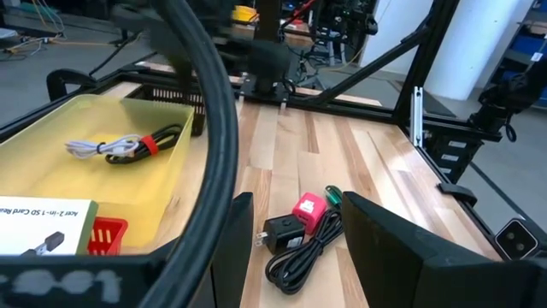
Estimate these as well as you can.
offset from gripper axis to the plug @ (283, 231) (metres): 0.002 left, then 0.128 down
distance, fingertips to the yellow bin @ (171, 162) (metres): 0.271
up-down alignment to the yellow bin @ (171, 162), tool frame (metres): 0.069 down
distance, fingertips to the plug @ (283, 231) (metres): 0.209
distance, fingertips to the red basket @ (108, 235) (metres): 0.221
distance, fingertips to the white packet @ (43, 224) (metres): 0.236
